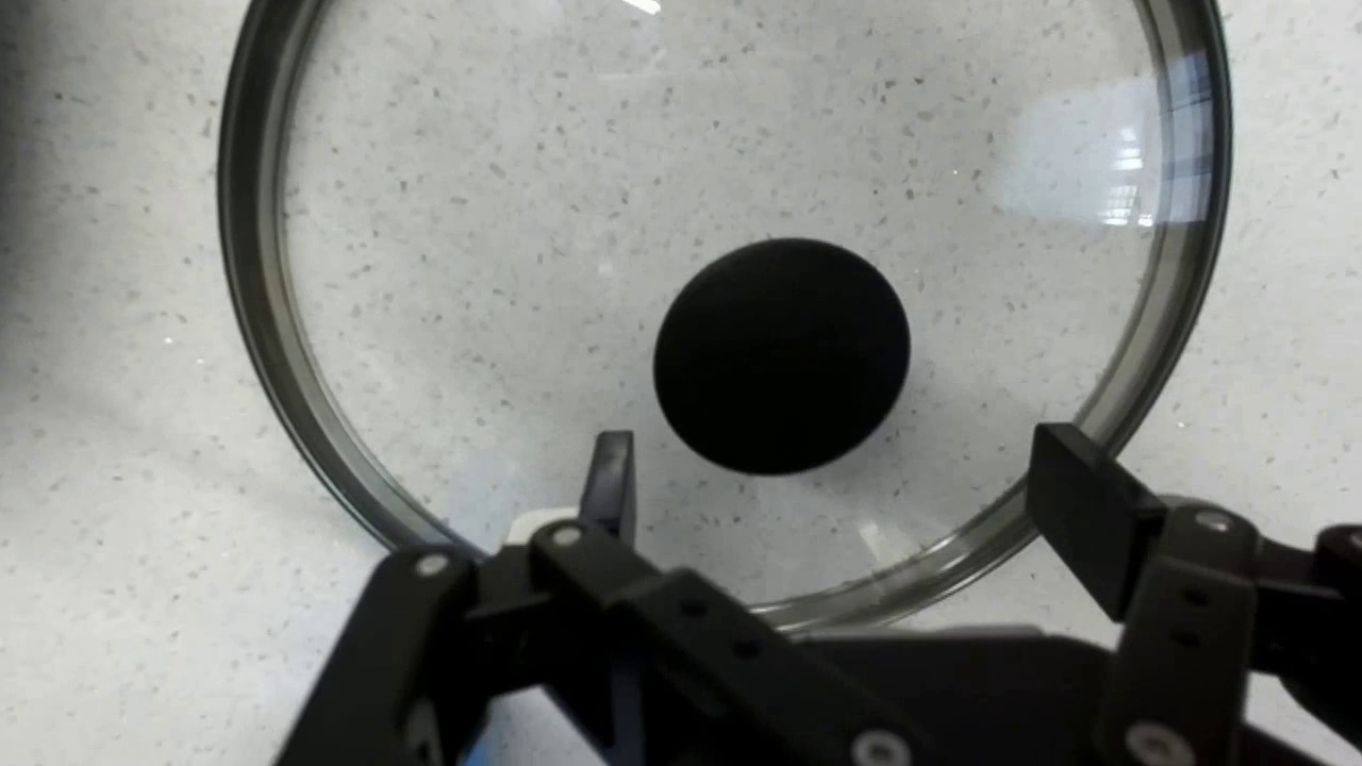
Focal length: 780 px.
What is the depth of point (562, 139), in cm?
21.1
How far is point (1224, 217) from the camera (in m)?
0.233
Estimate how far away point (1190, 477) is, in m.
0.282
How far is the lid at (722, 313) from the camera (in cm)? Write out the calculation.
Real size ≈ 28.3 cm
Edges: (238, 313), (1195, 313)
Size in pixels = 1195 - 238 = 957 px
Distance = focal length · real size / size in pixels = 780 · 28.3 / 957 = 23.1 cm
